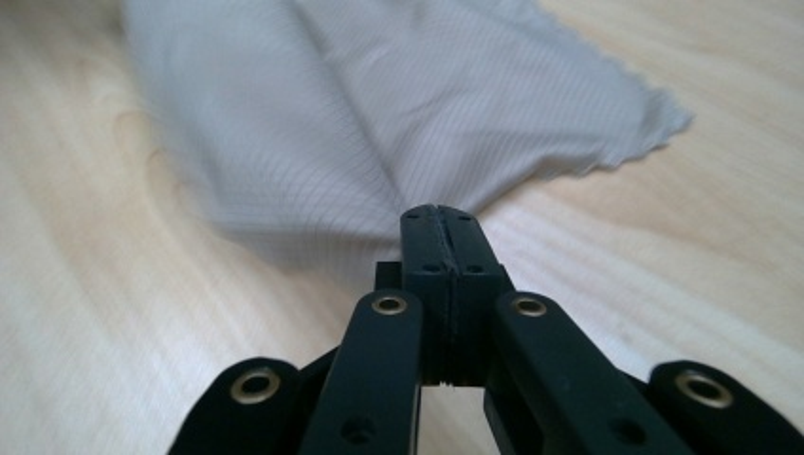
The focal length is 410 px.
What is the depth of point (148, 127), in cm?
17.5
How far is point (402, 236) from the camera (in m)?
0.094
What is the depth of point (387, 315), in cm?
7.0
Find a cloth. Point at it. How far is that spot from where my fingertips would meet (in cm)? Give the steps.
Where the fingertips would meet: at (433, 251), depth ≈ 11.2 cm
Cloth: at (349, 110), depth ≈ 16.2 cm
Ahead = object depth - fingertip depth = 16.2 - 11.2 = 5.0 cm
Right of the fingertips ≈ -2.9 cm
Down from the fingertips ≈ -5.2 cm
Total distance = sqrt(ahead^2 + right^2 + down^2) = sqrt(5.0^2 + (-2.9)^2 + (-5.2)^2) = 7.8 cm
